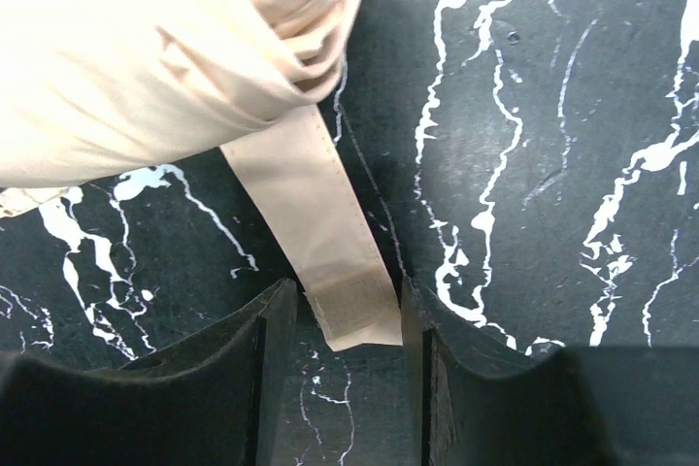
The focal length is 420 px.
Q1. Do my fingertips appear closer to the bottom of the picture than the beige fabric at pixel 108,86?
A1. Yes.

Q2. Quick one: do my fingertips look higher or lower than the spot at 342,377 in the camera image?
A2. In the camera image, the fingertips appear higher than the spot at 342,377.

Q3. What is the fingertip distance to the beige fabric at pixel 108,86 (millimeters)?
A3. The beige fabric at pixel 108,86 is 98 millimeters away.

